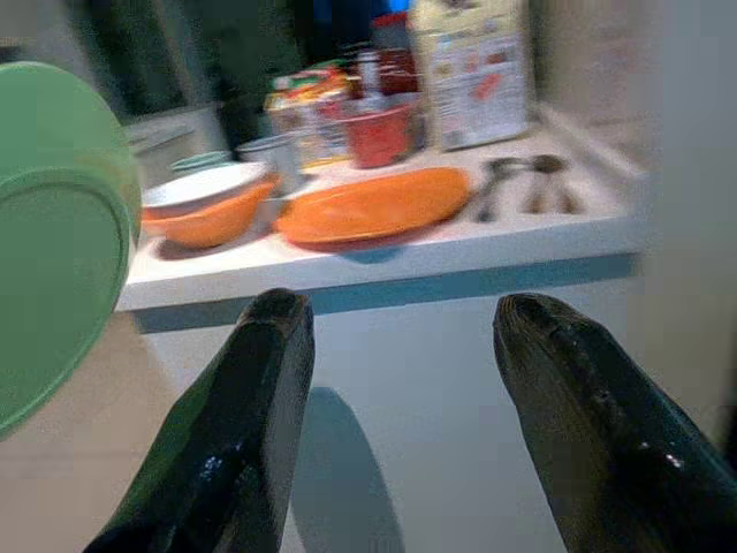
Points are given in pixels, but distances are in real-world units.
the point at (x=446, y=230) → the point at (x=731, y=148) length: 24.4 centimeters.
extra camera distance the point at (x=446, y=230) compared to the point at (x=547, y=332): 39.0 centimeters.
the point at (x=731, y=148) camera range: 37.8 centimeters.
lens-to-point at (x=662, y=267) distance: 44.1 centimeters.
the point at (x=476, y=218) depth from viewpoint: 48.2 centimeters.
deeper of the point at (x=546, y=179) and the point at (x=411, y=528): The point at (x=411, y=528).
